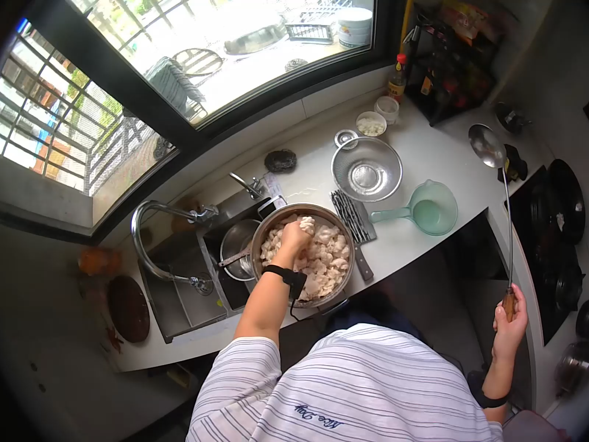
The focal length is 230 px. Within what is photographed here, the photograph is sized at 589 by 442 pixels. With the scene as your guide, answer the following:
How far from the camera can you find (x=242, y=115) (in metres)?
0.625

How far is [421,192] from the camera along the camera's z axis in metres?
0.628

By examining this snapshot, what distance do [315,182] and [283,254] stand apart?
327 millimetres

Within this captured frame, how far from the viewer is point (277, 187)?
0.793 meters

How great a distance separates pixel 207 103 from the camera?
70.8 centimetres

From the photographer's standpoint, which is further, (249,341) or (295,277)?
(295,277)

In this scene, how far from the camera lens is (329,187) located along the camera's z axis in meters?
0.752

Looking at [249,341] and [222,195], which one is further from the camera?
[222,195]

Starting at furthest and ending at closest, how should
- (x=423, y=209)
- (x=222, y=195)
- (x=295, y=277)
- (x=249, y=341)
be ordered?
(x=222, y=195) > (x=423, y=209) > (x=295, y=277) > (x=249, y=341)

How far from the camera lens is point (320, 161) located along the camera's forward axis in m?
0.774

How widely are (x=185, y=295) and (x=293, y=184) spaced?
0.797 m

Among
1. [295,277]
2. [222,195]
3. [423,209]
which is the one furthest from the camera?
[222,195]

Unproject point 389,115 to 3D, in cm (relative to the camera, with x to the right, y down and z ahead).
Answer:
(34.1, -38.7, 71.2)

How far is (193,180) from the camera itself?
0.824m

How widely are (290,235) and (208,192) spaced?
0.421m

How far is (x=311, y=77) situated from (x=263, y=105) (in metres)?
0.180

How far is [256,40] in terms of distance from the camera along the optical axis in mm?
727

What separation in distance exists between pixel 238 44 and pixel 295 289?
98.1cm

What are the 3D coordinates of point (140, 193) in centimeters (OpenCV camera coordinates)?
(-54.9, -9.4, 66.6)

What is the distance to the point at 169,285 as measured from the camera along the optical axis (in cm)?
97.2

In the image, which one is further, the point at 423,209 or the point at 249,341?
the point at 423,209

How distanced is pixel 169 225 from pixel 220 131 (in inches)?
16.59

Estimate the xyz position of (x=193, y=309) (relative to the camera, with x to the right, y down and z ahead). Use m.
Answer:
(-0.529, 0.455, 1.027)
